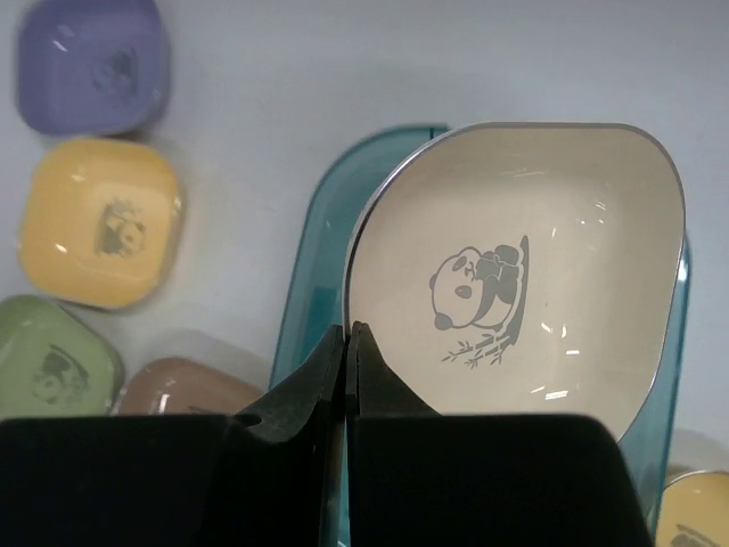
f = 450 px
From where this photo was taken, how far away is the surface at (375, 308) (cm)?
16.4
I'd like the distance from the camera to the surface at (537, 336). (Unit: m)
0.185
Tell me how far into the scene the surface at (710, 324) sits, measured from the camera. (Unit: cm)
34.8
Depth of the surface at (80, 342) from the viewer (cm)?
40.4
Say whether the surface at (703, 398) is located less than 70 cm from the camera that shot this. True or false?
true
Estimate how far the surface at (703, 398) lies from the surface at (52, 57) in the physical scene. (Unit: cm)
64.4
